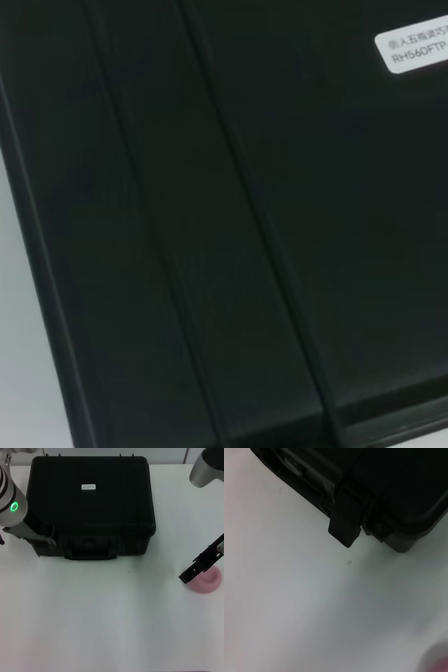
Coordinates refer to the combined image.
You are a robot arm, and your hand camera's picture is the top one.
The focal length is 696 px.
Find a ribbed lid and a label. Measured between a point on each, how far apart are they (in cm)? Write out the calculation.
Ribbed lid: at (262, 249), depth ≈ 19.6 cm
Label: at (424, 49), depth ≈ 21.4 cm
Offset in the image plane ≈ 8.0 cm
Depth offset = 21.4 - 19.6 = 1.8 cm
Total distance = sqrt(offset in the image plane^2 + depth offset^2) = sqrt(8.0^2 + 1.8^2) = 8.2 cm
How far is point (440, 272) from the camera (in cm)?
19.3
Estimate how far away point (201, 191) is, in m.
0.203
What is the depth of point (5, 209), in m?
0.317
